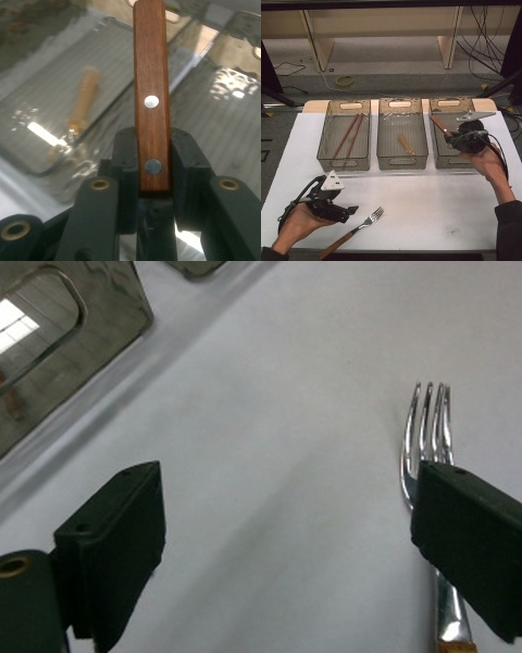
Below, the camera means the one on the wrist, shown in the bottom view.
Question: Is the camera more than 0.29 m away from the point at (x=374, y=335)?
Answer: No

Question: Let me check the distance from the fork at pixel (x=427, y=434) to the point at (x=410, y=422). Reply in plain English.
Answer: The distance of the fork at pixel (x=427, y=434) from the point at (x=410, y=422) is about 1.0 cm.

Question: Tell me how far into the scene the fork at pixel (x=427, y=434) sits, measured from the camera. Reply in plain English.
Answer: The range from the camera to the fork at pixel (x=427, y=434) is 16.8 cm.

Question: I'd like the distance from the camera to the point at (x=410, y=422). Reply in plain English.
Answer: In camera coordinates, the point at (x=410, y=422) has a depth of 17.0 cm.

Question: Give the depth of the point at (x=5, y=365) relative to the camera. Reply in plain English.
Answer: From the lens, the point at (x=5, y=365) is about 18.0 cm away.

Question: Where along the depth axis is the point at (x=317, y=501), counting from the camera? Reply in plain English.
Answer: From the lens, the point at (x=317, y=501) is about 15.7 cm away.

